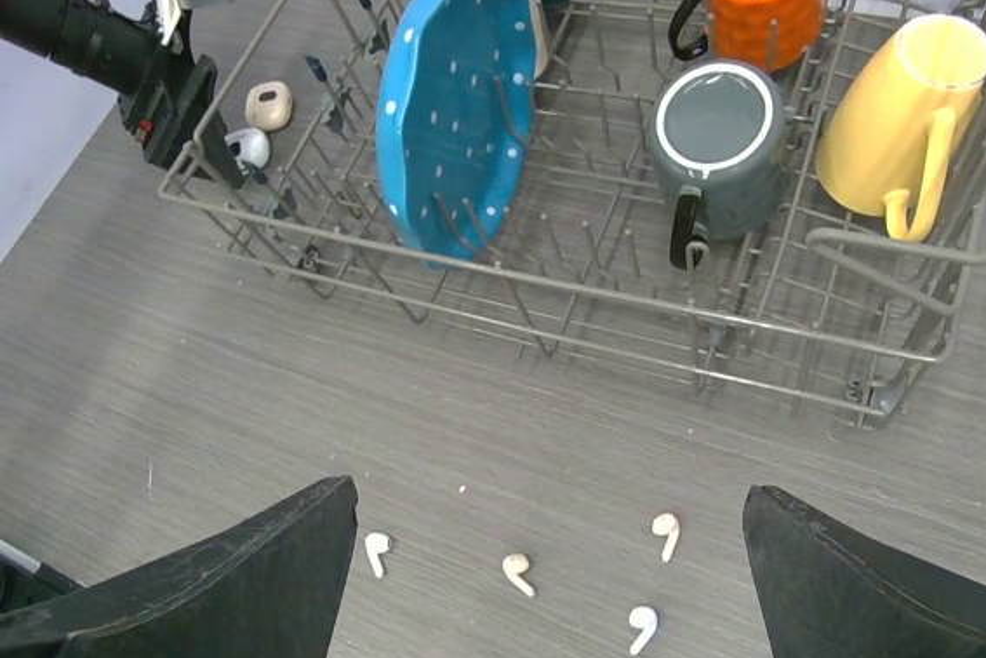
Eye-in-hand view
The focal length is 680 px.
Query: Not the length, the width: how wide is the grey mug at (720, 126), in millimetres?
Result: 77 millimetres
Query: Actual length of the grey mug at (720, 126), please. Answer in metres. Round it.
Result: 0.11 metres
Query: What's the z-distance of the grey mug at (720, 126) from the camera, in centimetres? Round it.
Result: 42 centimetres
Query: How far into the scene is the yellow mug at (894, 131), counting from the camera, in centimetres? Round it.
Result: 40 centimetres
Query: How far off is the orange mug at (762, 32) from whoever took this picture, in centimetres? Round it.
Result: 50 centimetres
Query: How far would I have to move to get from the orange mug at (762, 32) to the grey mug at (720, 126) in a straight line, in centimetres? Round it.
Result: 14 centimetres
